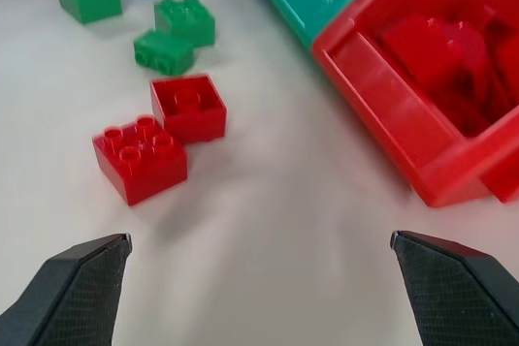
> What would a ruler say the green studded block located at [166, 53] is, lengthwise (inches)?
Best guess, 1.4 inches.
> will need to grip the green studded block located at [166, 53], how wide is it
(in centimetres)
About 2.4 centimetres, judging by the image.
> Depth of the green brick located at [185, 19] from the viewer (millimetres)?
Maybe 243 millimetres.
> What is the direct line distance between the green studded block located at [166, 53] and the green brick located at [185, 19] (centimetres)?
Estimated: 3.6 centimetres.
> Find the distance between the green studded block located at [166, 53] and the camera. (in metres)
Around 0.224 metres.
